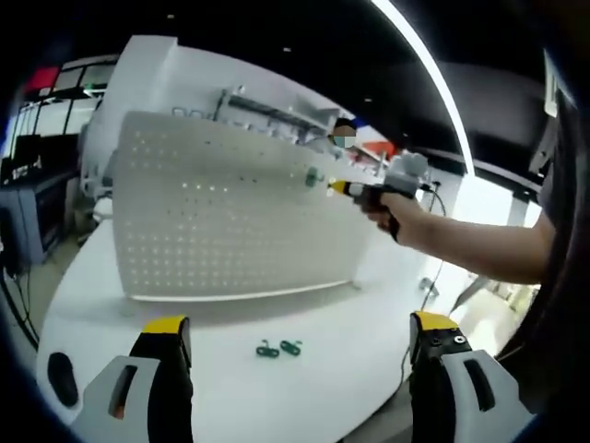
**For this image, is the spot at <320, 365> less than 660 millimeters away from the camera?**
Yes

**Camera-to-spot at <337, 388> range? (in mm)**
257 millimeters

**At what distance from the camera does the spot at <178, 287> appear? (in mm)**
347 millimeters

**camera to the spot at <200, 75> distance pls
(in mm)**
1830 millimeters

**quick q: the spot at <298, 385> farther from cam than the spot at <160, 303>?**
No

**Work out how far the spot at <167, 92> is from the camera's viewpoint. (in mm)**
1693 millimeters

